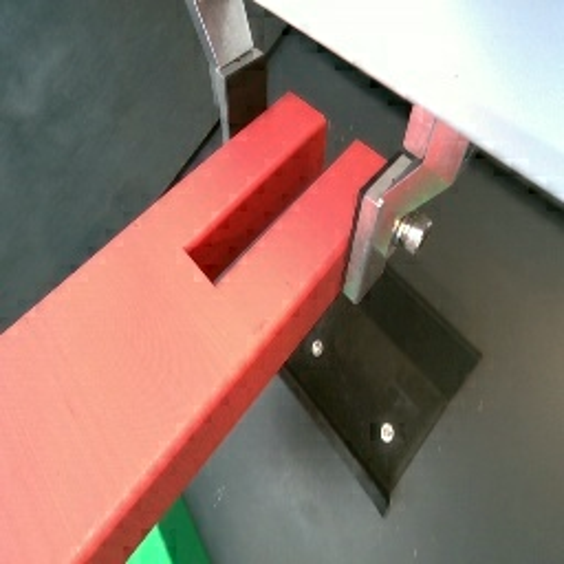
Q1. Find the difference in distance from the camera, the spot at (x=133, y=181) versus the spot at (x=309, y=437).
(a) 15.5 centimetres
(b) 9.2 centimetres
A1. b

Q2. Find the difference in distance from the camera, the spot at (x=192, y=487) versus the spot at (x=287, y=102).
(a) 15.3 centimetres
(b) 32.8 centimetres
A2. a

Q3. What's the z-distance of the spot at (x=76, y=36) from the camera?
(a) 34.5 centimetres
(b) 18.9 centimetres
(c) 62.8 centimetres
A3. a

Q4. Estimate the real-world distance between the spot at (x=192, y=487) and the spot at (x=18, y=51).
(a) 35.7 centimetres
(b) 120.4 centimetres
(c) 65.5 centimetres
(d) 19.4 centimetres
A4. a

